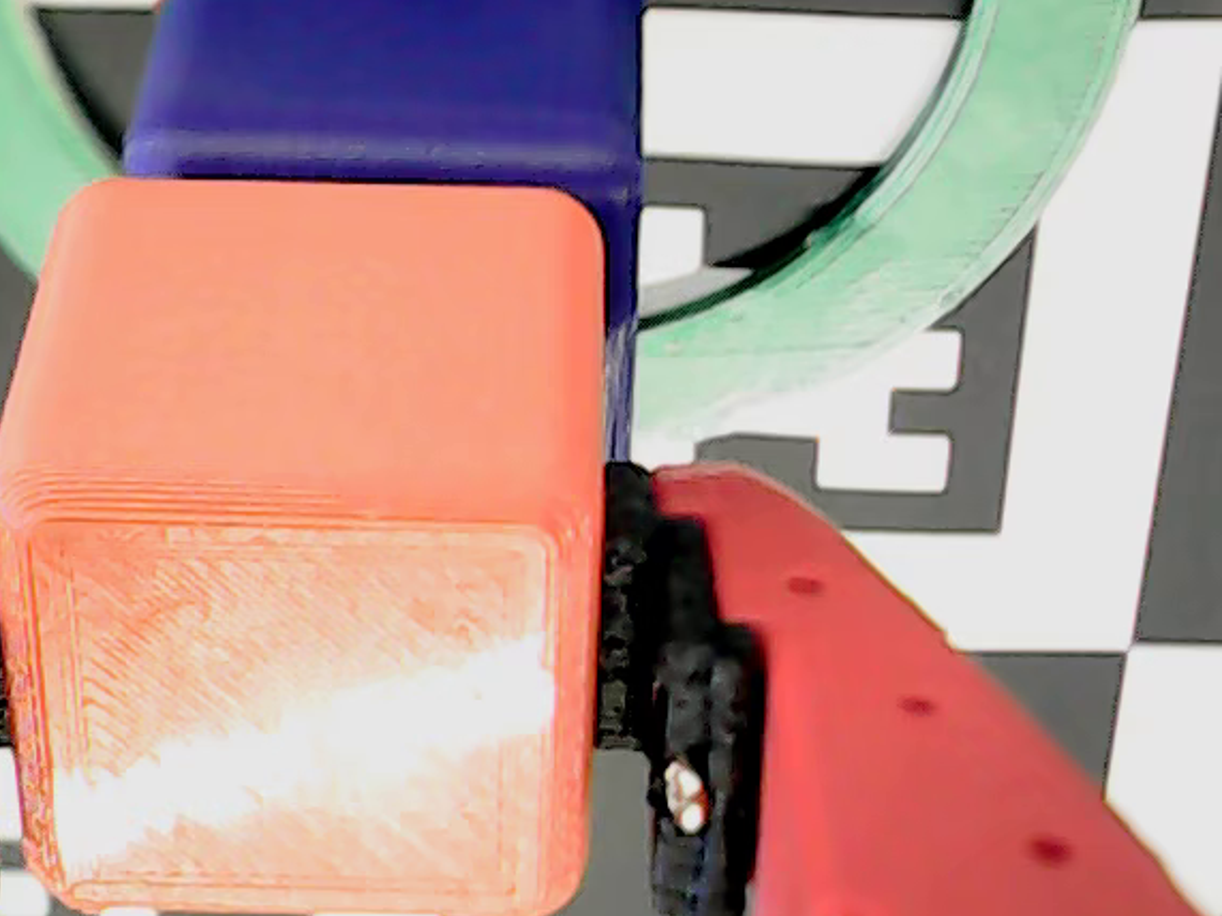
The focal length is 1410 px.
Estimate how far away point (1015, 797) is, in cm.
8.6
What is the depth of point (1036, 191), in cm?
20.1
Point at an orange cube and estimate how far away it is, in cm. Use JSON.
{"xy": [296, 495], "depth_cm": 10.2}
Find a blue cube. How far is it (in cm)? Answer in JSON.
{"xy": [444, 82], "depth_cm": 13.3}
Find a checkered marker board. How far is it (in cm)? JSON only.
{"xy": [1019, 463], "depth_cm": 22.1}
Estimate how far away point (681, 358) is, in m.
0.22
